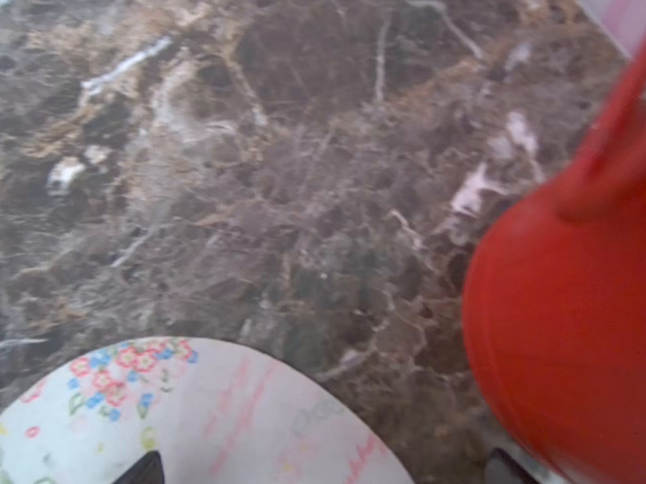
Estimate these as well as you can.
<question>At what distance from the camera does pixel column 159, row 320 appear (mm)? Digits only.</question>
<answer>118</answer>
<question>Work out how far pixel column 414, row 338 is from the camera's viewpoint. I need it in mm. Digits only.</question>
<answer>109</answer>
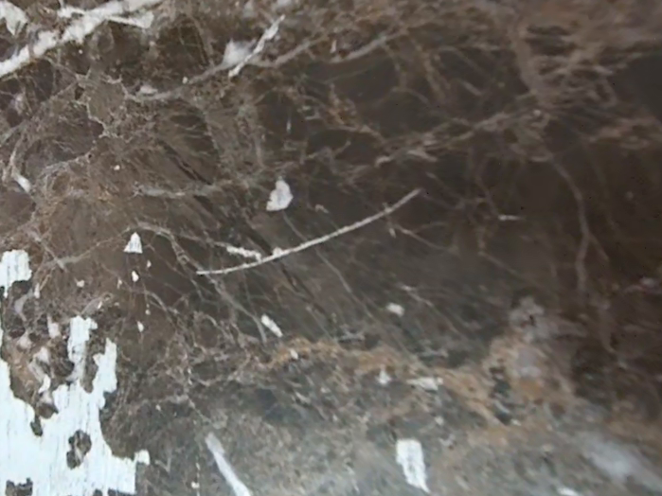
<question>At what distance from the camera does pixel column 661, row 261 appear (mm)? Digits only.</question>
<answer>143</answer>
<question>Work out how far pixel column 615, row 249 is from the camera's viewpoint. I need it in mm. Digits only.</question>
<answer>145</answer>
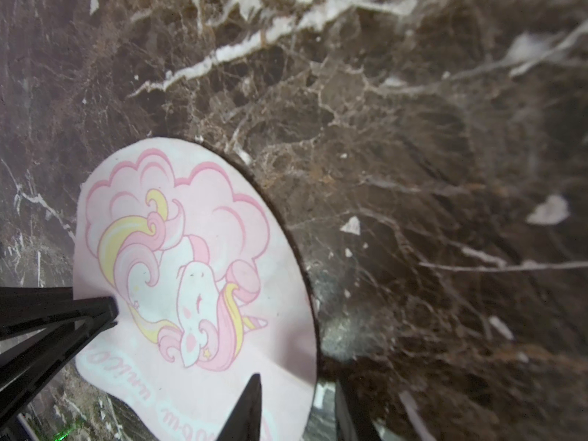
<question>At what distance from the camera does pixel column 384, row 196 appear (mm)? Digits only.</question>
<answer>82</answer>
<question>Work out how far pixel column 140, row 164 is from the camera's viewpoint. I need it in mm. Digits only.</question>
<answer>137</answer>
